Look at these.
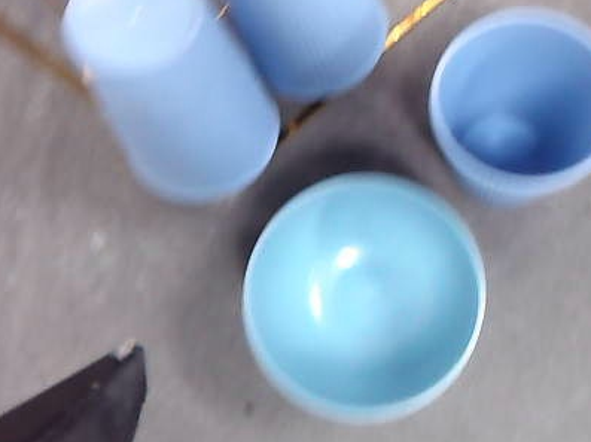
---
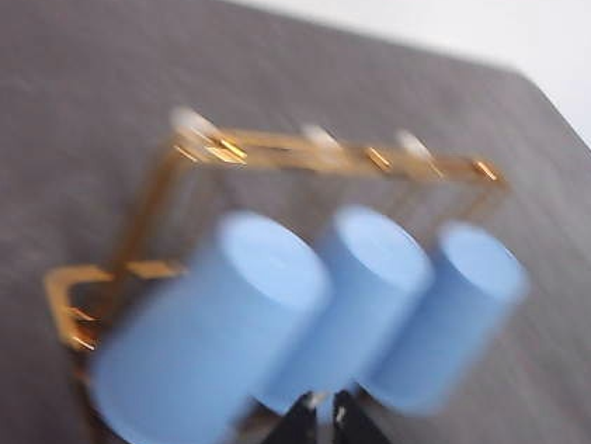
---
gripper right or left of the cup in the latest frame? right
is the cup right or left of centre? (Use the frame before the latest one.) right
